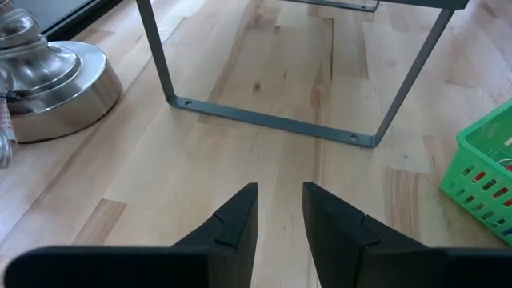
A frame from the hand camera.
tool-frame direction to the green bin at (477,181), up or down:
down
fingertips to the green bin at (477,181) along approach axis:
6.6 cm
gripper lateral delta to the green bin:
right: 14.5 cm
